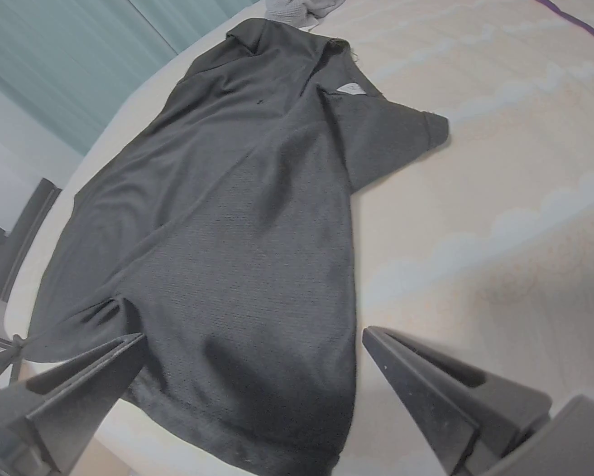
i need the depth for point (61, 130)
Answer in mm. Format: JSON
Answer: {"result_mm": 1420}
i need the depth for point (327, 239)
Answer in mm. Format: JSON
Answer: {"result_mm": 116}
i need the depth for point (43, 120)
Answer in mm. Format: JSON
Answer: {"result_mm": 1256}
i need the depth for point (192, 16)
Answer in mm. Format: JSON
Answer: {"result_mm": 954}
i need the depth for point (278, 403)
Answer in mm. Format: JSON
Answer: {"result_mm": 84}
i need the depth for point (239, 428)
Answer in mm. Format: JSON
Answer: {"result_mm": 82}
